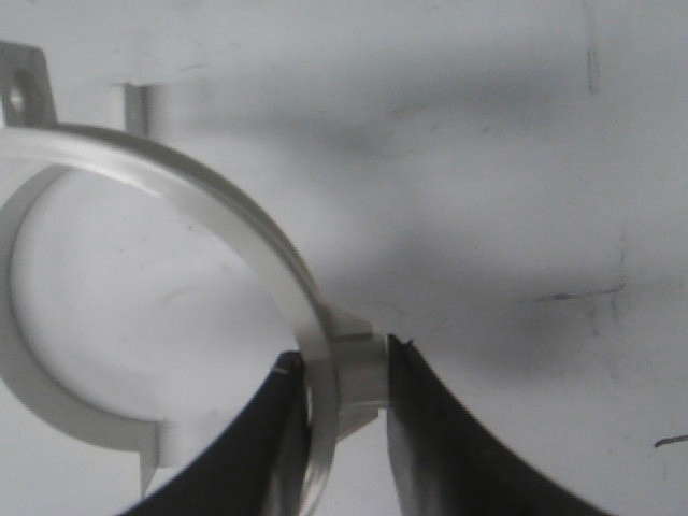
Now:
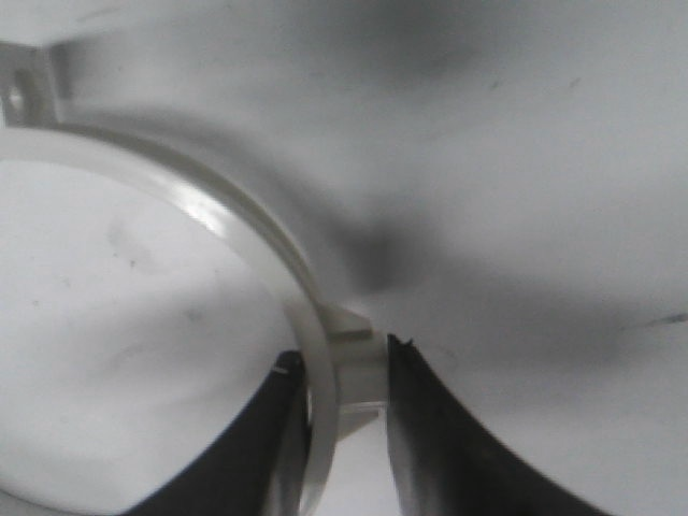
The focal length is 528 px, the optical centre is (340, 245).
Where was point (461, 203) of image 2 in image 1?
[411, 203]
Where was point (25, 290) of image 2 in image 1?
[115, 241]
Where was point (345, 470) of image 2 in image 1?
hidden
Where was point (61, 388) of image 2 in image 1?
[128, 314]
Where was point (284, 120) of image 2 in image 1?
[298, 140]
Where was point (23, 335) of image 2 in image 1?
[108, 273]
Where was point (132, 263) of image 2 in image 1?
[189, 228]
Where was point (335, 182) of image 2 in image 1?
[328, 183]
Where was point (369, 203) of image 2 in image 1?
[350, 199]
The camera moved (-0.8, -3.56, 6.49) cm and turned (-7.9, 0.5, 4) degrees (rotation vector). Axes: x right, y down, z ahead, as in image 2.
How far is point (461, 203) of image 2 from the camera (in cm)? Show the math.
Same point in image 1: (411, 203)
Lens distortion: small
Without the rotation = (411, 203) rotated by (7.9, -0.5, -4) degrees = (402, 124)
Parallax in y = 124 - 203 = -79 px
Pixels from centre = 124 - 245 = -121 px
Depth = (focal length * move down - pixels from centre * move ahead) / parallax = (528 * (-3.56) - (-121) * 6.49) / (-79) = (-1879.68 - (-785.29)) / (-79) = -1094.39 / (-79) = 13.9 cm
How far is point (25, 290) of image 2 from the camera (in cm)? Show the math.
Same point in image 1: (115, 241)
Lens distortion: small
Without the rotation = (115, 241) rotated by (7.9, -0.5, -4) degrees = (105, 184)
Parallax in y = 184 - 290 = -106 px
Pixels from centre = 184 - 245 = -61 px
Depth = (focal length * move down - pixels from centre * move ahead) / parallax = (528 * (-3.56) - (-61) * 6.49) / (-106) = (-1879.68 - (-395.89)) / (-106) = -1483.79 / (-106) = 14.0 cm
